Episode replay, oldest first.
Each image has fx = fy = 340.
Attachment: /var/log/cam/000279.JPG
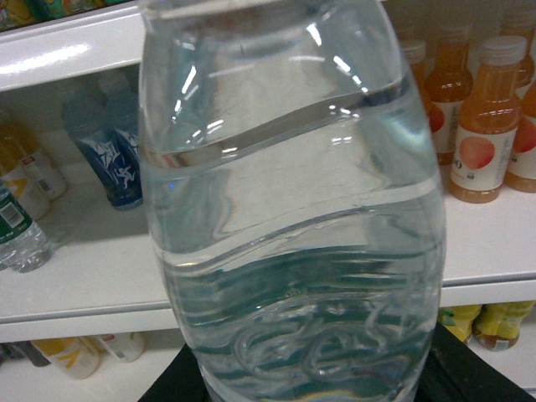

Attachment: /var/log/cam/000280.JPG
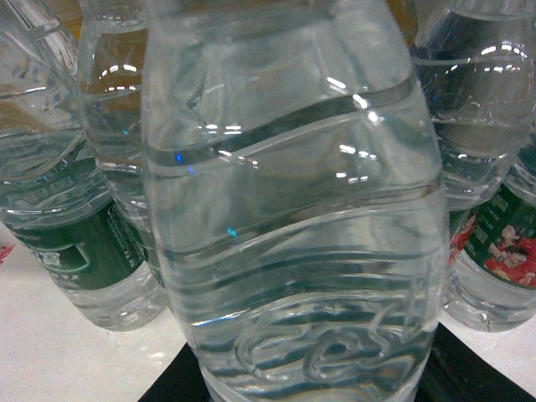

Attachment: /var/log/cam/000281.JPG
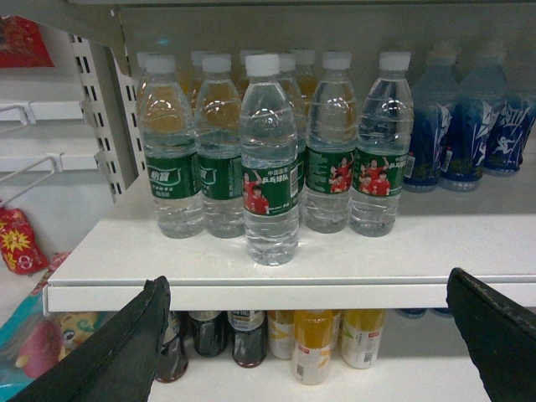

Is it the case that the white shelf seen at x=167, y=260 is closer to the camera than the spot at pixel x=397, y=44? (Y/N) Y
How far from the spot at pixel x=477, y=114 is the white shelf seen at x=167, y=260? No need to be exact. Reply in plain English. Measured in 3D, the distance from the white shelf seen at x=167, y=260 to the spot at pixel x=477, y=114 is 488 mm.
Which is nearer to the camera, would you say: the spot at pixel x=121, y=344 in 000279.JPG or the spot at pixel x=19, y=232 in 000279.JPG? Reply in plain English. The spot at pixel x=121, y=344 in 000279.JPG and the spot at pixel x=19, y=232 in 000279.JPG differ in depth, and the closer of them is the spot at pixel x=19, y=232 in 000279.JPG.
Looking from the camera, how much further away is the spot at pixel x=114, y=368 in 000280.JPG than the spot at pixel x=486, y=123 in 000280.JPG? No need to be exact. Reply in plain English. The extra depth of the spot at pixel x=114, y=368 in 000280.JPG over the spot at pixel x=486, y=123 in 000280.JPG is 90 mm.
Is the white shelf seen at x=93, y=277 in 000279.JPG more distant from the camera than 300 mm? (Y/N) Y
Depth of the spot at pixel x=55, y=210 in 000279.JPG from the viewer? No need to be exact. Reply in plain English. Looking through the camera, the spot at pixel x=55, y=210 in 000279.JPG is about 639 mm away.
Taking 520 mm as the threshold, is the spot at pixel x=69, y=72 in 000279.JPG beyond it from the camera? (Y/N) N
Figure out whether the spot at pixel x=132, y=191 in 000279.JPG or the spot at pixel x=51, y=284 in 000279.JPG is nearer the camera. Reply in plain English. Of the spot at pixel x=51, y=284 in 000279.JPG and the spot at pixel x=132, y=191 in 000279.JPG, the camera is closer to the spot at pixel x=51, y=284 in 000279.JPG.
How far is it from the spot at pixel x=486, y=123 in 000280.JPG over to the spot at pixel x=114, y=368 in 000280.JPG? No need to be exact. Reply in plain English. The 3D distance between the spot at pixel x=486, y=123 in 000280.JPG and the spot at pixel x=114, y=368 in 000280.JPG comes to 254 mm.
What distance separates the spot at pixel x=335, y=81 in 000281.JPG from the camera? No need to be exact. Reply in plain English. From where the picture was taken, the spot at pixel x=335, y=81 in 000281.JPG is about 375 mm away.
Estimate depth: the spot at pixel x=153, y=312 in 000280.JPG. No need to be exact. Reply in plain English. The distance between the camera and the spot at pixel x=153, y=312 in 000280.JPG comes out to 239 mm.
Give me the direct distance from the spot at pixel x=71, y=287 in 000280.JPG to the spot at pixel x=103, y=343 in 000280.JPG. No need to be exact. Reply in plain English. The actual distance between the spot at pixel x=71, y=287 in 000280.JPG and the spot at pixel x=103, y=343 in 000280.JPG is close to 64 mm.
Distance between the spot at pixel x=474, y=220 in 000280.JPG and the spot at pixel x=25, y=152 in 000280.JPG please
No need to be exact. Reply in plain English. The 3D distance between the spot at pixel x=474, y=220 in 000280.JPG and the spot at pixel x=25, y=152 in 000280.JPG comes to 207 mm.
